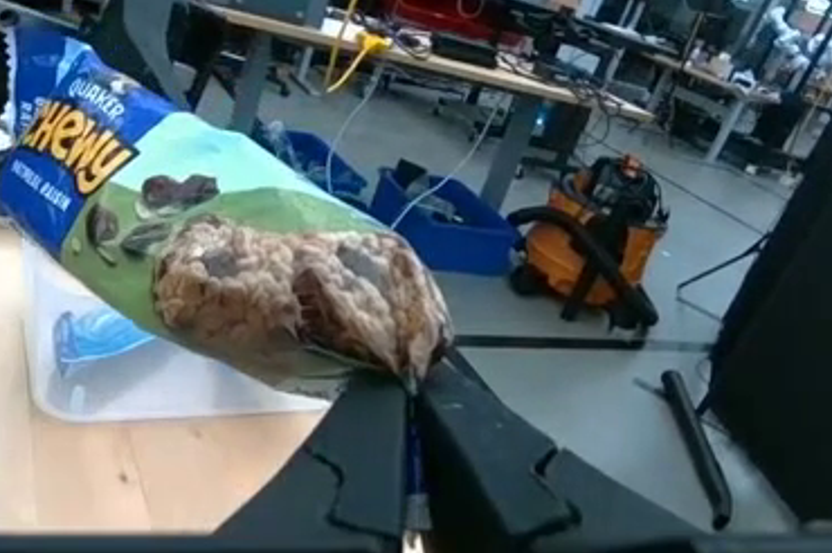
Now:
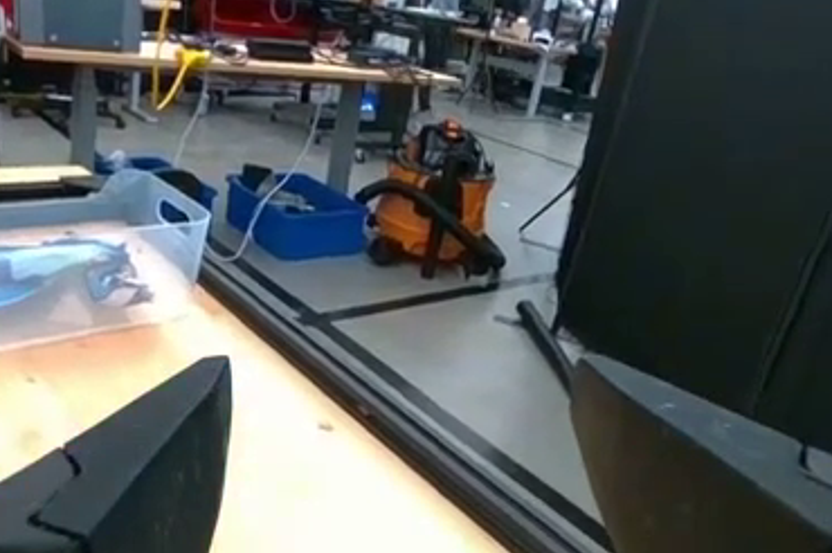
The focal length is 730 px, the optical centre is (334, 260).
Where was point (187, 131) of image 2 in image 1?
[351, 115]
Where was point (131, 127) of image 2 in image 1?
[294, 96]
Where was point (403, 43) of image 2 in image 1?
[593, 62]
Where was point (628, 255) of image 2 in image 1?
[811, 351]
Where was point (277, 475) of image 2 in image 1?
out of view
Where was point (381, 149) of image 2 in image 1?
[541, 167]
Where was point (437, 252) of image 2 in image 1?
[584, 295]
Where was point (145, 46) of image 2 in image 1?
[328, 23]
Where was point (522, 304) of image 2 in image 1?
[669, 373]
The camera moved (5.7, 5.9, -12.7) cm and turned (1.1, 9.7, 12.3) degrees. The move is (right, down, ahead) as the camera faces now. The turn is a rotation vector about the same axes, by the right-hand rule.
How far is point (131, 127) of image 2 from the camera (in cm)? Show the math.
Same point in image 1: (294, 96)
Lens distortion: small
Corrected for the turn = (294, 96) rotated by (-1.1, -9.7, -12.3) degrees = (135, 132)
Shift in y = 132 − 127 = 5 px, too small to triangulate
Depth ≈ 363.8 cm
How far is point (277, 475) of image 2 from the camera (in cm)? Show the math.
Same point in image 1: out of view, so can't triangulate
Depth ≈ 40.4 cm
